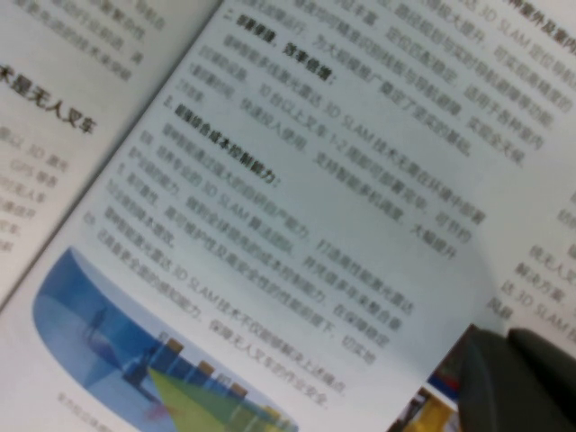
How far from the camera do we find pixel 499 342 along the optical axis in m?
0.109

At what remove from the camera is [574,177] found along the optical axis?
0.119m

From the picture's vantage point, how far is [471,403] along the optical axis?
0.110 metres

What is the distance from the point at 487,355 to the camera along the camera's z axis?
10.4cm

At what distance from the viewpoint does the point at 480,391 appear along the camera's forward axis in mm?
102

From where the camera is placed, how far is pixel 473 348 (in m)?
0.110

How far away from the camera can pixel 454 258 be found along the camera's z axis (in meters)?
0.122

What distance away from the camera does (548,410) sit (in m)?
0.085

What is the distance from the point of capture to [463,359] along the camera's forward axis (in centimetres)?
12.0
